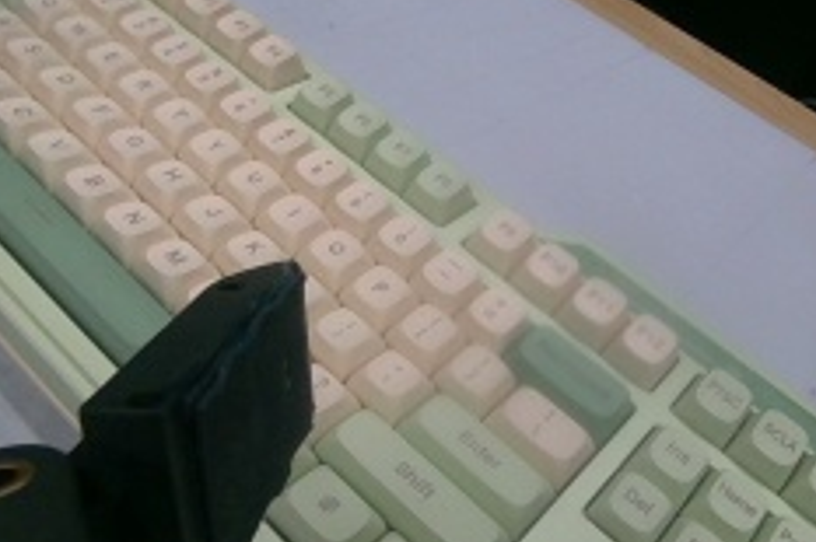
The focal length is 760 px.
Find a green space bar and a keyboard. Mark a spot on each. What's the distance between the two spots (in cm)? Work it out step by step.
Green space bar: pixel (85, 277), depth ≈ 19.7 cm
Keyboard: pixel (569, 526), depth ≈ 19.1 cm
Offset in the image plane ≈ 14.0 cm
Depth offset = 19.7 - 19.1 = 0.6 cm
Distance = √(offset in the image plane² + depth offset²) = √(14.0² + 0.6²) = 14.0 cm
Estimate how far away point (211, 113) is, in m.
0.256
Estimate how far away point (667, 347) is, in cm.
22.5
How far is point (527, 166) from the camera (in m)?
0.341
